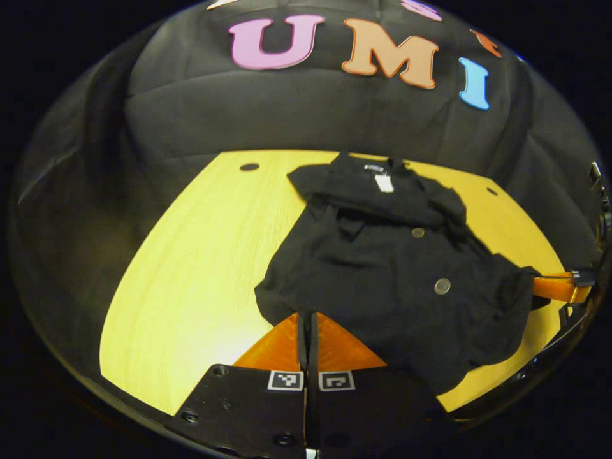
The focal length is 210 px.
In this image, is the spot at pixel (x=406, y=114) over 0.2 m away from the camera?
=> Yep
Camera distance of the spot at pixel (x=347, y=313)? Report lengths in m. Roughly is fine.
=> 0.19 m
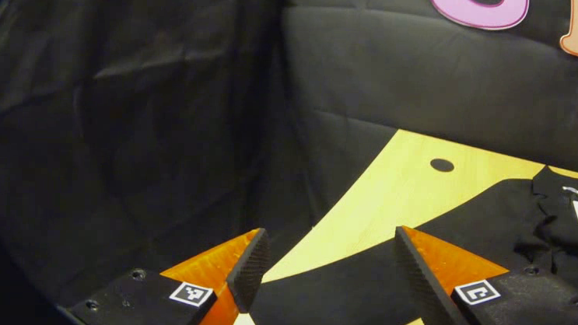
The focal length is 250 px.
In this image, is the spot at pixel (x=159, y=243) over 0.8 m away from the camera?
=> Nope
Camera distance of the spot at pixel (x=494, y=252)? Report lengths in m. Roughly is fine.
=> 0.22 m
